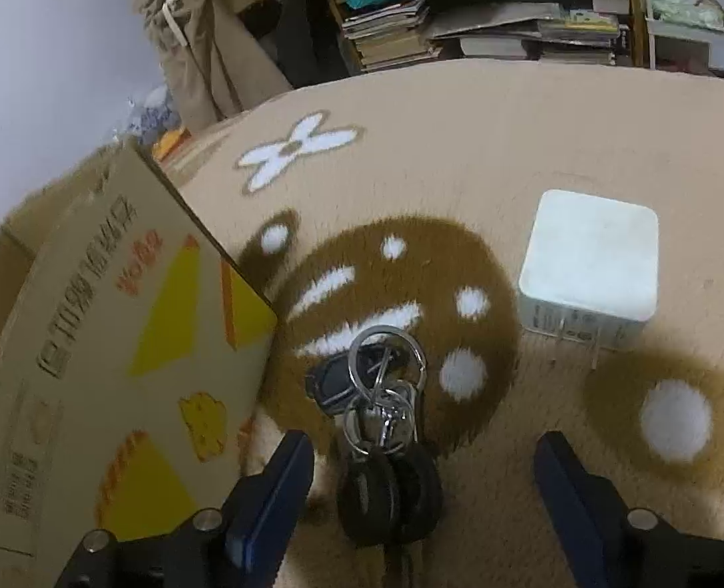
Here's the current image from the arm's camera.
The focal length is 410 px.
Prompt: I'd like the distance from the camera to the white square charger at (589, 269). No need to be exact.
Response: 4 in

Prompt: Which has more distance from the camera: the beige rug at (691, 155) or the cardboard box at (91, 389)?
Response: the beige rug

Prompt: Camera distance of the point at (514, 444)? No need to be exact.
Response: 5 in

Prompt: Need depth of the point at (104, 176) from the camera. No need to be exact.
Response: 4 in

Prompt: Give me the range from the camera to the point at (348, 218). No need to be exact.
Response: 8 in

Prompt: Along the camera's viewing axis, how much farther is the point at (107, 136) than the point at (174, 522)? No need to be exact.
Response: 33 in

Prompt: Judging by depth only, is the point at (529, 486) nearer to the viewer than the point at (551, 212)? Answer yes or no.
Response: yes

